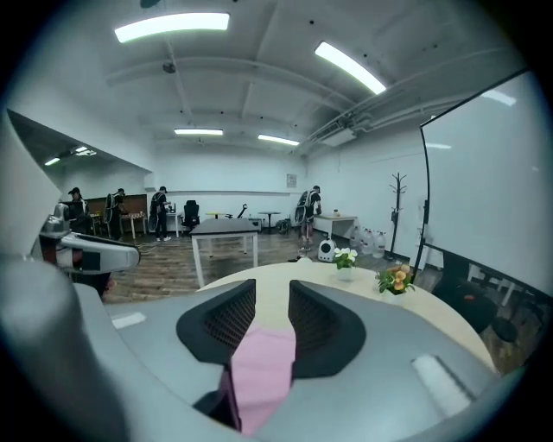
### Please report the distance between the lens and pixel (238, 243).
About 3.33 metres

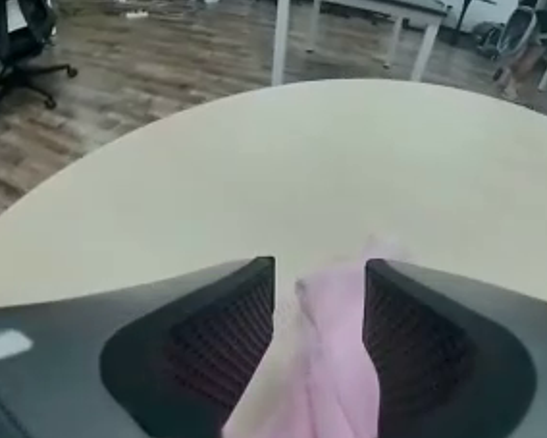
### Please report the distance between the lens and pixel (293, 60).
About 2.07 metres

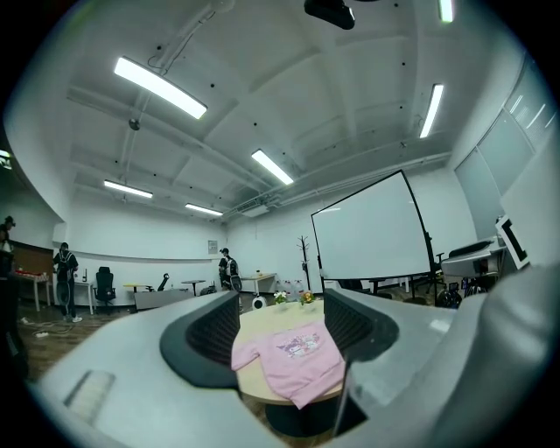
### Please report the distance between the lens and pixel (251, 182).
About 3.56 metres

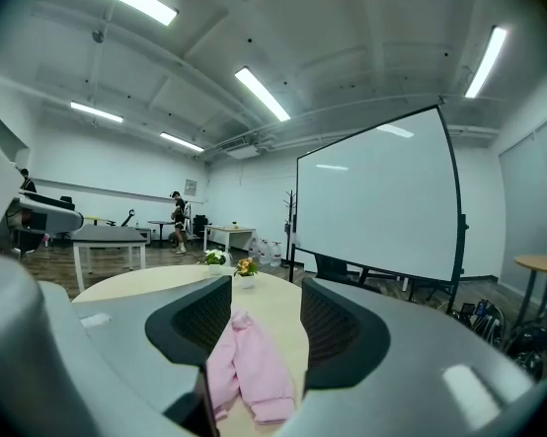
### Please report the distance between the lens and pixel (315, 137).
About 2.64 metres

